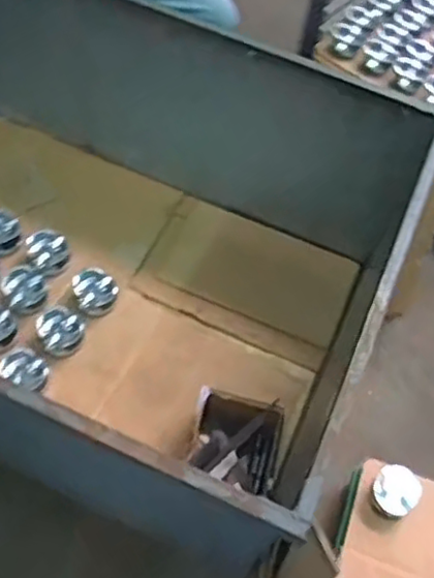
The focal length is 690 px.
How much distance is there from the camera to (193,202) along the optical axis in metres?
1.521

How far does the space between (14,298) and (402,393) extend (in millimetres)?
881

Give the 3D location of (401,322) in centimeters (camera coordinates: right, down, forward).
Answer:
(43.4, 7.7, 160.5)

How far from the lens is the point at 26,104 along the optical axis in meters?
1.515

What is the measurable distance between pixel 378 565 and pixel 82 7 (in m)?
1.169

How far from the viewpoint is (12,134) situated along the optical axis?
156.2 cm

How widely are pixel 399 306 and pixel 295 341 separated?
0.359 m

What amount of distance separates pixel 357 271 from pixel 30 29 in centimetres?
83.9

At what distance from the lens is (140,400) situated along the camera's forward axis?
1.322m

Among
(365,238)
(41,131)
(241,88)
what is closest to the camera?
(241,88)

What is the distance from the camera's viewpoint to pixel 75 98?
1473mm

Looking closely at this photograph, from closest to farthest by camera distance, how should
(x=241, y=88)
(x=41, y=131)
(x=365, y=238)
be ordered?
(x=241, y=88), (x=365, y=238), (x=41, y=131)

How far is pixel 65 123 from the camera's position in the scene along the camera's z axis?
1527 mm

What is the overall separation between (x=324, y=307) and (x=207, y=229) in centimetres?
32.1

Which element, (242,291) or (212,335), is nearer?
(212,335)

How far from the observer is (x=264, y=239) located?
60.16 inches

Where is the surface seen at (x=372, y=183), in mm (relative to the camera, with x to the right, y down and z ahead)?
(297, -202, 1293)

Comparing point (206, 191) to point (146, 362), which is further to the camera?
point (206, 191)

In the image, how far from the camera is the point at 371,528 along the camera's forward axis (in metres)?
1.273

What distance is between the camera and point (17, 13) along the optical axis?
1.345 m

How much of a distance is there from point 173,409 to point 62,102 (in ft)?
2.313

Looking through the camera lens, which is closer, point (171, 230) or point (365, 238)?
point (365, 238)

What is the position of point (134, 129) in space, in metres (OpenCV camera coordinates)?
(-0.178, -0.345, 1.476)
